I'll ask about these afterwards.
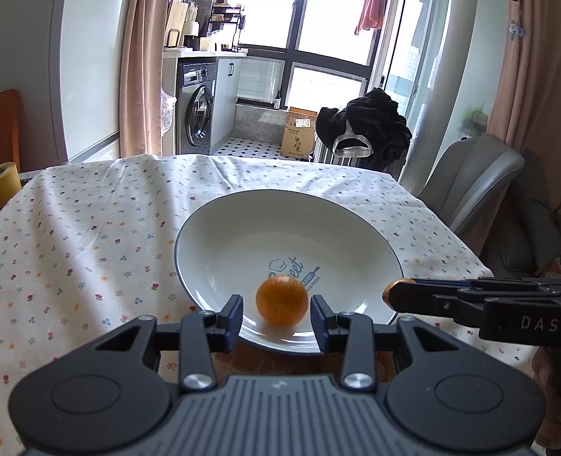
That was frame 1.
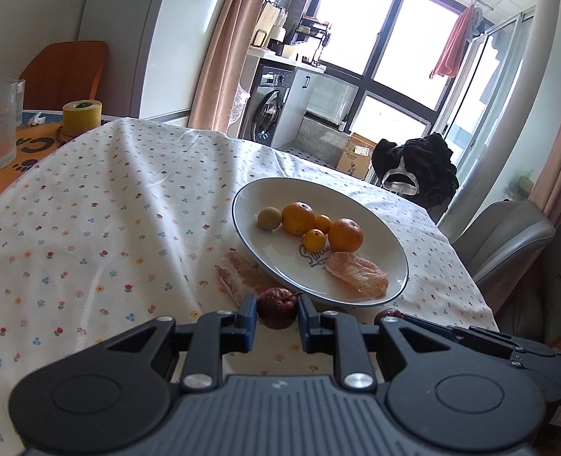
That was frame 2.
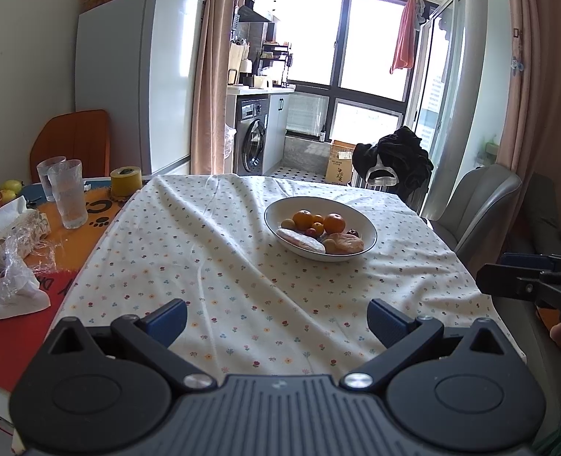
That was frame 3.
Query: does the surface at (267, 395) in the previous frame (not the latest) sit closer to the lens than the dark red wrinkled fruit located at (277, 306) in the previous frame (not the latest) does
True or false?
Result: True
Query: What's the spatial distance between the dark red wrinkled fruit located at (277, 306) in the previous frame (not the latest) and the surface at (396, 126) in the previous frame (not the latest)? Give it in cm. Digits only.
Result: 293.4
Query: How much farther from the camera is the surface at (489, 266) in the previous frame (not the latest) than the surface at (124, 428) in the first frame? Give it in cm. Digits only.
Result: 75.7
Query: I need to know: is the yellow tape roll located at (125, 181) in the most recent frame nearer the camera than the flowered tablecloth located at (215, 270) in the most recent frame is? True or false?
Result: False
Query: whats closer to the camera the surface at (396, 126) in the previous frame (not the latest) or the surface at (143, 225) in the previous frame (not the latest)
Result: surface at (143, 225) in the previous frame (not the latest)
